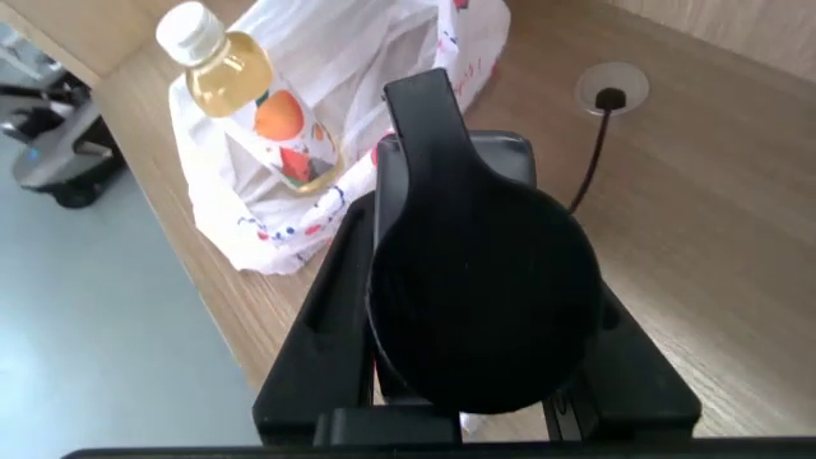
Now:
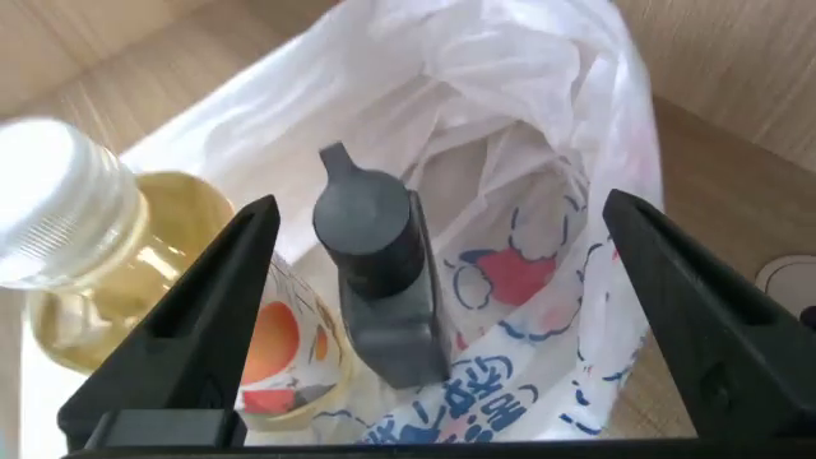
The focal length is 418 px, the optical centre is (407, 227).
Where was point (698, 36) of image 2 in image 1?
out of view
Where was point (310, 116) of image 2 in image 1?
[303, 18]
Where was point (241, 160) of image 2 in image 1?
[267, 47]
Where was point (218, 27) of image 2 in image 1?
out of view
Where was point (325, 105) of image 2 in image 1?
[312, 10]
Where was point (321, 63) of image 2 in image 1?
out of view
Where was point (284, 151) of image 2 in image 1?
[291, 41]
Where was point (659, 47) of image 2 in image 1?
out of view
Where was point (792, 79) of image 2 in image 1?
out of view
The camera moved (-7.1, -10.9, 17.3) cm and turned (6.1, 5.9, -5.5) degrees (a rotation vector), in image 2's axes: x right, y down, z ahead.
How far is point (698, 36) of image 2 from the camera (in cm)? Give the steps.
In image 1: out of view, so can't triangulate
Estimated depth ≈ 23.2 cm
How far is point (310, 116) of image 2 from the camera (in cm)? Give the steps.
In image 1: (303, 18)
Lens distortion: small
Without the rotation = (303, 18) rotated by (-6.1, -5.9, 5.5) degrees = (280, 55)
Shift in y = 55 - 116 = -61 px
Pixels from centre = 55 - 227 = -172 px
Depth = (focal length * move down - pixels from centre * move ahead) / shift = (418 * (-10.9) - (-172) * 17.3) / (-61) = (-4556.2 - (-2975.6)) / (-61) = -1580.6 / (-61) = 25.9 cm
